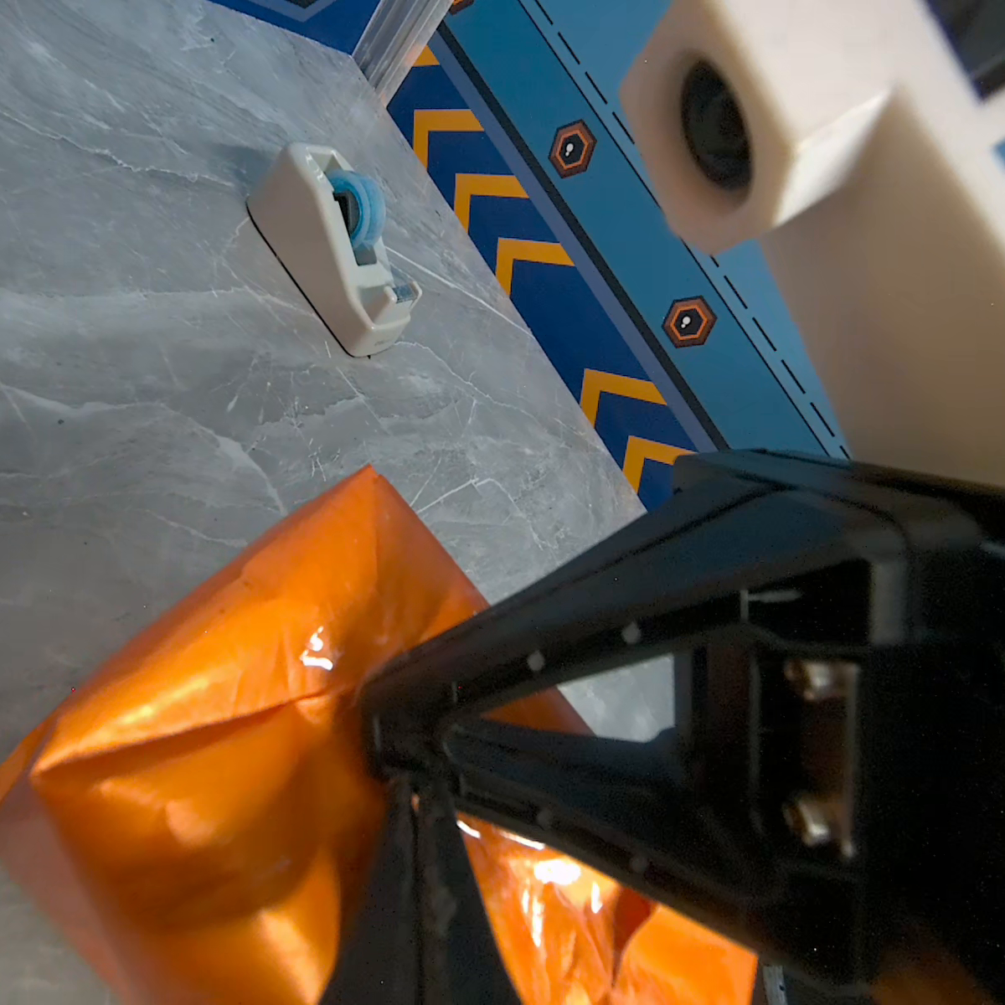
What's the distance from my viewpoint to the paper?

8.2 centimetres

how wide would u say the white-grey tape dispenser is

6.9 centimetres

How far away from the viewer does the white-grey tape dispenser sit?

33.7 centimetres

